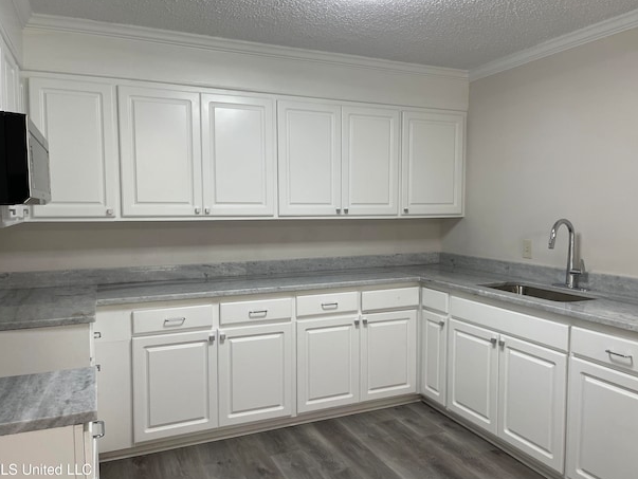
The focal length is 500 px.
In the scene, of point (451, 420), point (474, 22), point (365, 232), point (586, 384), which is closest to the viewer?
point (586, 384)

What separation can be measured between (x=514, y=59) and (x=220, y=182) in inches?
77.8

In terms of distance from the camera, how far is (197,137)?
281cm

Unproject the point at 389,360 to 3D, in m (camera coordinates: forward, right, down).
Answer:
(3.16, 0.45, 0.77)

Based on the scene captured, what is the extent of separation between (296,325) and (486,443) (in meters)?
1.24

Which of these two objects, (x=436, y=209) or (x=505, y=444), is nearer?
(x=505, y=444)

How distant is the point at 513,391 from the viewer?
2.50 m

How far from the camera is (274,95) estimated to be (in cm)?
299

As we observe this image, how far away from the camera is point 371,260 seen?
12.0 feet

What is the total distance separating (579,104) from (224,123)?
6.54 feet

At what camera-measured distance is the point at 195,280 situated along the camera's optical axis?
3.11 metres

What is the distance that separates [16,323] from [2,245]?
970mm

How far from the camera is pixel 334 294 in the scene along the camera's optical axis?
9.79ft

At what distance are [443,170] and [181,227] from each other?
72.4 inches

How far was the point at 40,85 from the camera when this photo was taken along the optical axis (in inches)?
98.8

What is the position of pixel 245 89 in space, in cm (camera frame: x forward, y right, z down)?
(291, -43, -88)

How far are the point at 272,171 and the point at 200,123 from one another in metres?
0.50

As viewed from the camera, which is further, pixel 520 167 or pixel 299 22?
pixel 520 167

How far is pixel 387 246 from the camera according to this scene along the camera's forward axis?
147 inches

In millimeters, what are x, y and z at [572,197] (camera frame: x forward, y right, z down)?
(2787, 1435, -239)

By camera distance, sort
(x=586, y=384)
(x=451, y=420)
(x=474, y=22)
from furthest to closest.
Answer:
(x=451, y=420)
(x=474, y=22)
(x=586, y=384)

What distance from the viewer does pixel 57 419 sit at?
1.21 metres

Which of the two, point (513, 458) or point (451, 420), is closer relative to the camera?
point (513, 458)
